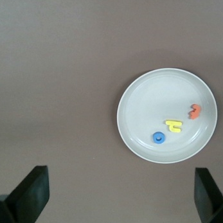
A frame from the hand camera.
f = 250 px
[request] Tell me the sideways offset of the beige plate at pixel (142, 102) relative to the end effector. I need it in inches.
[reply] right by 0.7
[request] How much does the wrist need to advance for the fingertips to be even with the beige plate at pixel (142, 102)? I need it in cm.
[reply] 34.0
